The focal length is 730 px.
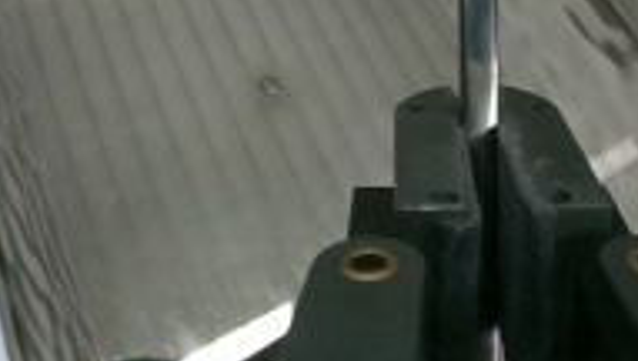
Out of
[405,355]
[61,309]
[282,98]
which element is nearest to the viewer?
[405,355]

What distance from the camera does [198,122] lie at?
243 mm

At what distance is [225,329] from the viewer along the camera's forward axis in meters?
0.215

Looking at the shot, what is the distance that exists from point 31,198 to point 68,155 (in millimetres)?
33

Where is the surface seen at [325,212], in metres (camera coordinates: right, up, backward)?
(0.003, -0.009, -0.230)

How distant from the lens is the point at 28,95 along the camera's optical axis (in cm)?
24.7

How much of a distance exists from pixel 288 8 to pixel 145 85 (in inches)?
2.26

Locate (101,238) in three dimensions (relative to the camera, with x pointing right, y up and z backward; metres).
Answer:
(-0.063, -0.016, -0.227)

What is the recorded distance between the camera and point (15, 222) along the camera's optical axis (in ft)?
0.562

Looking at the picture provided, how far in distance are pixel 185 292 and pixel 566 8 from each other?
136 mm

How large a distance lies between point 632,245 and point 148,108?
0.196 meters

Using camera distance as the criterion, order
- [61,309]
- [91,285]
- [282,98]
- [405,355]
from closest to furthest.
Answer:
[405,355] < [61,309] < [91,285] < [282,98]

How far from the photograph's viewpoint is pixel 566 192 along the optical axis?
0.251ft

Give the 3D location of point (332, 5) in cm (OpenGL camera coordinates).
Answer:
(0.5, 6.5, -26.4)

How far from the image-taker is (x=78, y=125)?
0.242 m

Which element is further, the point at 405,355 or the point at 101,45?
the point at 101,45

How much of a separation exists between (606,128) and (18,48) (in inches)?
7.58

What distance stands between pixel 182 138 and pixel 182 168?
1.1cm

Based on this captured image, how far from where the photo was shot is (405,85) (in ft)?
0.819

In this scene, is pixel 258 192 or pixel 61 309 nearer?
pixel 61 309

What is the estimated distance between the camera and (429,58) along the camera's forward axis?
0.255m

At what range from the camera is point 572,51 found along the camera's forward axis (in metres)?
0.199
